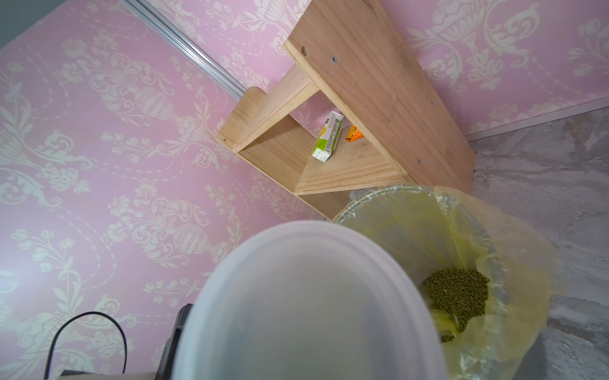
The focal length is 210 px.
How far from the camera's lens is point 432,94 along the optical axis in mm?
413

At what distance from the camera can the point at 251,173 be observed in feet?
2.563

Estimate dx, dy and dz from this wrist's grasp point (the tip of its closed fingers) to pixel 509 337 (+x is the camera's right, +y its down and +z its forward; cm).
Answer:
(14.5, 5.0, 5.7)

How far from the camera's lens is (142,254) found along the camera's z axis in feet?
1.908

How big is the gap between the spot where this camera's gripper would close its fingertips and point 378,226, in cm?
28.6

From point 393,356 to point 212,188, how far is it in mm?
714

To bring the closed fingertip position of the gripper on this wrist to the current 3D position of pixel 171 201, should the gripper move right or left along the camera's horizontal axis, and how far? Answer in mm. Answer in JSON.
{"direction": "left", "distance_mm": 397}

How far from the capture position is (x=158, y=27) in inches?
25.38

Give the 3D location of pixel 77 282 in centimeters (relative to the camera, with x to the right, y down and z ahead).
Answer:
(-54.1, 21.3, 50.6)

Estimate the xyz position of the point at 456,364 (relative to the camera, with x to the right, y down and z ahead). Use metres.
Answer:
(0.117, 0.128, 0.165)

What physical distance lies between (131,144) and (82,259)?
29.2 cm

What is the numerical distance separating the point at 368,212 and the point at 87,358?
2.367 feet

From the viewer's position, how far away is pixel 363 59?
0.304m

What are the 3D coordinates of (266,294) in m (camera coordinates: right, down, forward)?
(-0.014, 0.037, 0.078)

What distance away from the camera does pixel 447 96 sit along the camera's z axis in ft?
1.674

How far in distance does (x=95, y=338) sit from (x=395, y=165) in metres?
0.767

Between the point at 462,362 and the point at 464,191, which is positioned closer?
the point at 462,362

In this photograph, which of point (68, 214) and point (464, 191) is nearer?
point (464, 191)

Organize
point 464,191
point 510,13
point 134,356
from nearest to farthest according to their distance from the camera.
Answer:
point 510,13 → point 464,191 → point 134,356

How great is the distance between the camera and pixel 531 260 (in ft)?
0.583

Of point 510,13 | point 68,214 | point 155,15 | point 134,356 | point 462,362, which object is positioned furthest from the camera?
point 155,15

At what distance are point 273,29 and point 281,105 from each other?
0.330 meters

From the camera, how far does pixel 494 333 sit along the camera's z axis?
0.504 ft

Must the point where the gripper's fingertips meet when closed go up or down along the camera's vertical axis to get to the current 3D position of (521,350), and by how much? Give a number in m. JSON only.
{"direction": "down", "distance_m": 0.063}

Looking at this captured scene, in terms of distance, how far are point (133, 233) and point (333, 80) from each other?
63.4 centimetres

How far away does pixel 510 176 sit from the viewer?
43.8 centimetres
